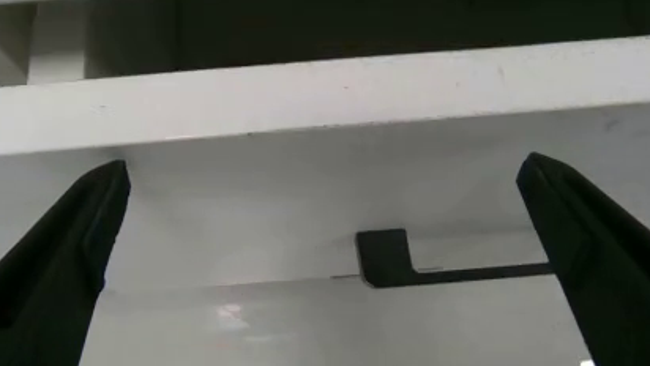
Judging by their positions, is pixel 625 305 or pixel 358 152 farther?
pixel 358 152

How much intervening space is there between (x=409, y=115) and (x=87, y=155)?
7.9 cm

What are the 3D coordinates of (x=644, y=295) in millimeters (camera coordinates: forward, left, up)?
(86, -51, -18)

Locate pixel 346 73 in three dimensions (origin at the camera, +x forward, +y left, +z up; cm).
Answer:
(13.1, -0.5, 2.7)

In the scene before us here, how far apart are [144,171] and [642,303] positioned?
0.372 ft

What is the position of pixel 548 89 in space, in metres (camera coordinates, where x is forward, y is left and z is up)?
(0.131, -0.054, 0.023)

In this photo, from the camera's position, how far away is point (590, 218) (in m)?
0.103

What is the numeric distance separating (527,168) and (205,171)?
8.1cm

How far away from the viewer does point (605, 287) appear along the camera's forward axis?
0.318 feet

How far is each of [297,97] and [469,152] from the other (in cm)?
5.1

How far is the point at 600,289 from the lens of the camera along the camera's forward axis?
9.9 centimetres

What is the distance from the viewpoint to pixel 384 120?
0.126 m

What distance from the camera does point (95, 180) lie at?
0.368 ft

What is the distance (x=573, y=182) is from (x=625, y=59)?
0.043m

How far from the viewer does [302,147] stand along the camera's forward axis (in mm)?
133

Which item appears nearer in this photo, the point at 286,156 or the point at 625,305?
the point at 625,305

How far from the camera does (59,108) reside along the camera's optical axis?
0.411ft

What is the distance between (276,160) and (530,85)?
0.066 m

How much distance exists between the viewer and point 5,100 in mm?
126

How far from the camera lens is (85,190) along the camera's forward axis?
0.357 feet
